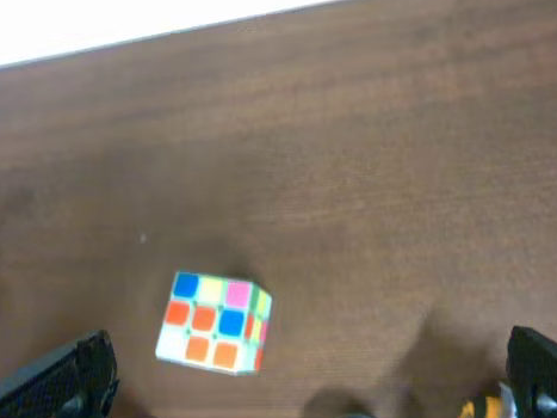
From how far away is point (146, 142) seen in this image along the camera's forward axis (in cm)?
39.3

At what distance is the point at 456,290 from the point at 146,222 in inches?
10.56

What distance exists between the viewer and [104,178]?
1.271 ft

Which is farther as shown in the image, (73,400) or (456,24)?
(456,24)

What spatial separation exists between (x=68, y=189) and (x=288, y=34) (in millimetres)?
273

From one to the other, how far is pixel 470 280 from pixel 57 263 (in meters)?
0.354

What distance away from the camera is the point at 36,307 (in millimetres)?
351

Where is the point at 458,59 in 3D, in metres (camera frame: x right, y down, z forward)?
(0.169, -0.141, 0.352)

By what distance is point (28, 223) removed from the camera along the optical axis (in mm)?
387

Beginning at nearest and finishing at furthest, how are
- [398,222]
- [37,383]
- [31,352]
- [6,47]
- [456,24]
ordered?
[37,383] → [398,222] → [31,352] → [456,24] → [6,47]

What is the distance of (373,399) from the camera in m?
0.265

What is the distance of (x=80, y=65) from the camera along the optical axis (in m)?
0.456

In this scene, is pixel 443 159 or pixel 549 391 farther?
pixel 443 159

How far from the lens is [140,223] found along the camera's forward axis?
360 millimetres

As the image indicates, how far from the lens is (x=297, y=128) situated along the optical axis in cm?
36.1

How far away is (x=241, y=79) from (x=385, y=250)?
22.6 cm

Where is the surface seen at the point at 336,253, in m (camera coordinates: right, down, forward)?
(0.047, 0.036, 0.309)

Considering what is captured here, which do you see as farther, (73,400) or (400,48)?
(400,48)

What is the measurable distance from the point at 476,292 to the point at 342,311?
0.326ft

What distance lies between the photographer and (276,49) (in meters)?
0.403

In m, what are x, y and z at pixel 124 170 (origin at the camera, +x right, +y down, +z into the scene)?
(-0.149, -0.038, 0.386)

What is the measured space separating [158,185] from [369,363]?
9.54 inches

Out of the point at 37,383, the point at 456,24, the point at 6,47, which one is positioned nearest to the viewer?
the point at 37,383
